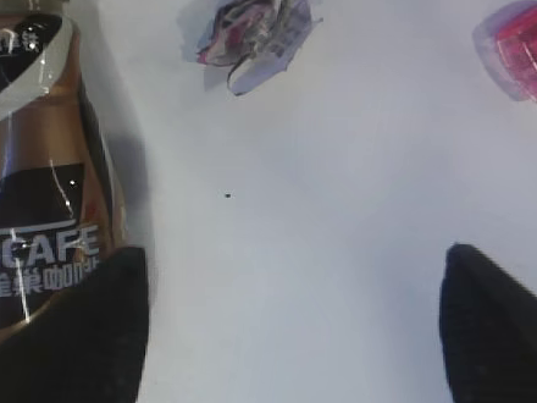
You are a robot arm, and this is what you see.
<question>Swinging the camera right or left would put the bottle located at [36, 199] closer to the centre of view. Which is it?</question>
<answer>left</answer>
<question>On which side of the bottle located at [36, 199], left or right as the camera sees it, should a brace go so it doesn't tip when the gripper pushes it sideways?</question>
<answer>left</answer>
